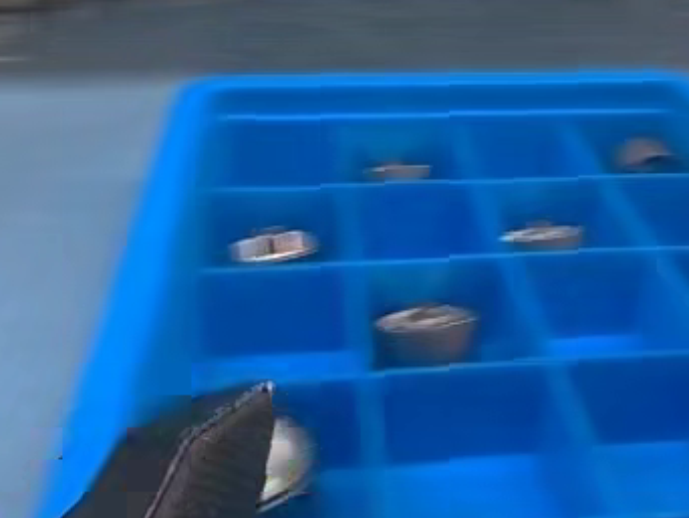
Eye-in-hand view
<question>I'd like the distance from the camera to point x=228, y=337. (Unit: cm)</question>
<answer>26.2 centimeters</answer>
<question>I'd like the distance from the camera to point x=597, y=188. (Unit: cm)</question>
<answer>30.3 centimeters</answer>
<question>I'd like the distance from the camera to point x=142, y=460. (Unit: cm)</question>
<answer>7.6 centimeters</answer>
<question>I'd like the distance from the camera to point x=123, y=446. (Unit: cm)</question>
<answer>8.0 centimeters</answer>
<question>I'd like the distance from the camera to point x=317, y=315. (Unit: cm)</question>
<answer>26.1 centimeters</answer>
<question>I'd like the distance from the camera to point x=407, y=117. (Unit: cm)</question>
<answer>34.9 centimeters</answer>
